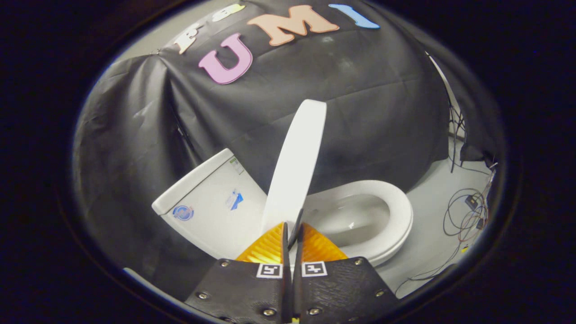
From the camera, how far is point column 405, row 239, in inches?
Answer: The estimated depth of point column 405, row 239 from the camera is 8.4 in.
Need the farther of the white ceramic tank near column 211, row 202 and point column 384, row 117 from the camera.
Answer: Between the white ceramic tank near column 211, row 202 and point column 384, row 117, the more distant from the lens is point column 384, row 117.
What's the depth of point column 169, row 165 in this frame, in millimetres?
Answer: In camera coordinates, point column 169, row 165 has a depth of 518 mm.
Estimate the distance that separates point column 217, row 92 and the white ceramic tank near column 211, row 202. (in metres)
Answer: The 3D distance between point column 217, row 92 and the white ceramic tank near column 211, row 202 comes to 0.677 m.
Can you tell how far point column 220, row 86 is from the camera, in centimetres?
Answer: Point column 220, row 86 is at a depth of 61.2 cm.
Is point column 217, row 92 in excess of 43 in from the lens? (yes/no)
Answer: No
